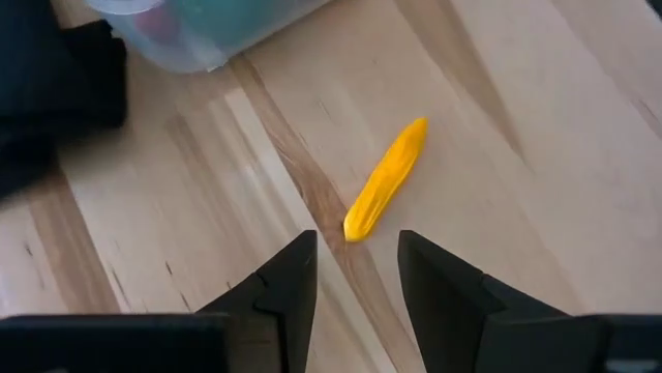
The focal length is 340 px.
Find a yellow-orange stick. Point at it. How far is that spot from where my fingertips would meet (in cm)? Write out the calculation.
Where the fingertips would meet: pixel (364, 248), depth: about 11.0 cm
Yellow-orange stick: pixel (386, 178), depth: about 14.6 cm
Forward = object depth - fingertip depth = 14.6 - 11.0 = 3.6 cm
Right of the fingertips: about 1.3 cm
Down from the fingertips: about -2.4 cm
Total distance = sqrt(forward^2 + right^2 + down^2) = sqrt(3.6^2 + 1.3^2 + (-2.4)^2) = 4.5 cm
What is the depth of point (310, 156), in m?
0.159
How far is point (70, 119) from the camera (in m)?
0.133
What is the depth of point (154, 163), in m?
0.153
